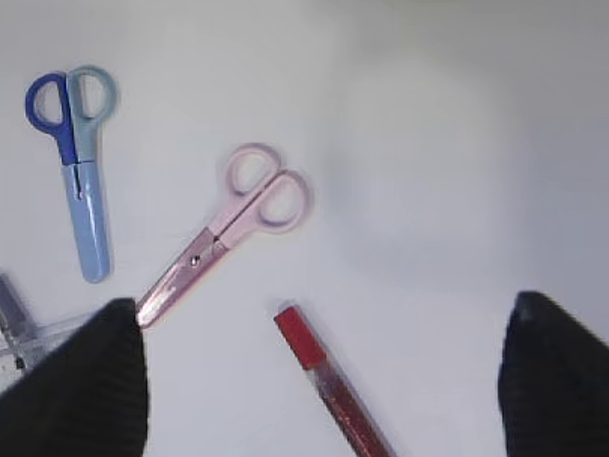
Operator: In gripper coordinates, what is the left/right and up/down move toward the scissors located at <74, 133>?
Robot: 135 millimetres to the left and 88 millimetres down.
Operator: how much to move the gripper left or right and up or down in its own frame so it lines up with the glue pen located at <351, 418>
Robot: 19 millimetres to the right and 205 millimetres down.
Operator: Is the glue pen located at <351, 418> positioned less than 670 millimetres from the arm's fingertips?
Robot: Yes.
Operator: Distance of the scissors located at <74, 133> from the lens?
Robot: Approximately 424 millimetres.
